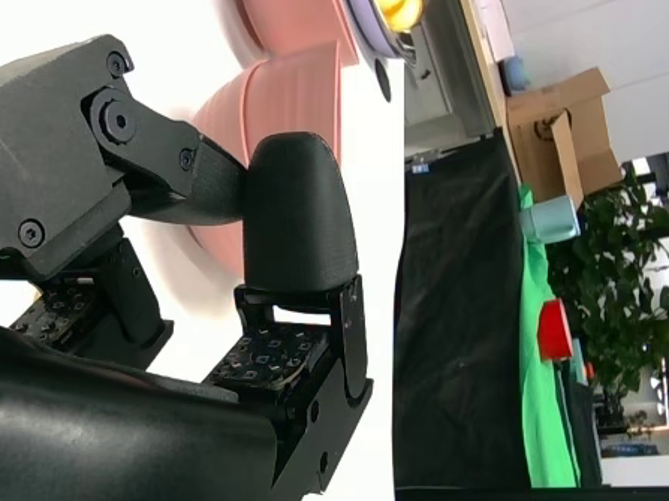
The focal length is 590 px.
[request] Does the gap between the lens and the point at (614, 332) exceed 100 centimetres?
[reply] yes
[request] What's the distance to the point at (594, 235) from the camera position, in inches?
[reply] around 137.8 inches
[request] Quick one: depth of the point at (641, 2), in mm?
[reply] around 1989 millimetres
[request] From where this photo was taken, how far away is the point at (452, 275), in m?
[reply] around 0.962 metres
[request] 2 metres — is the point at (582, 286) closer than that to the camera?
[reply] no
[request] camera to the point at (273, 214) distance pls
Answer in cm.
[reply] around 12.7 centimetres
